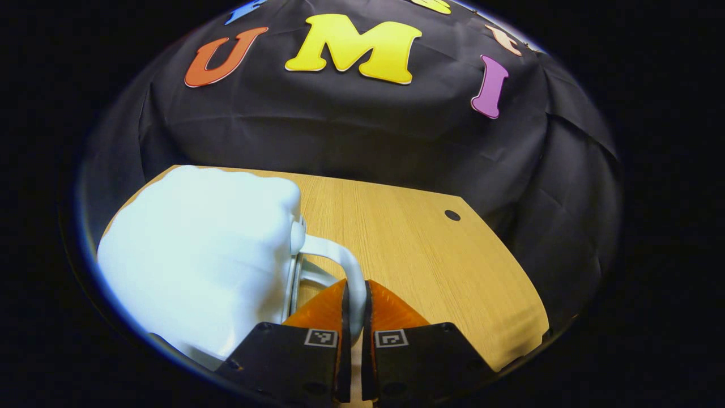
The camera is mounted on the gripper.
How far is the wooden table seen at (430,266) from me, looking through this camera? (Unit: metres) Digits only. 0.290
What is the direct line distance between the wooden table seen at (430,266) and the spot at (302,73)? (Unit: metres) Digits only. 0.595
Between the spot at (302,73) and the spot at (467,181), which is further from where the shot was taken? spot at (467,181)
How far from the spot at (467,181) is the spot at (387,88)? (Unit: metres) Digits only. 0.462
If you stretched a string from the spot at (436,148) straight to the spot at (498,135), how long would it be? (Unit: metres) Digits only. 0.285
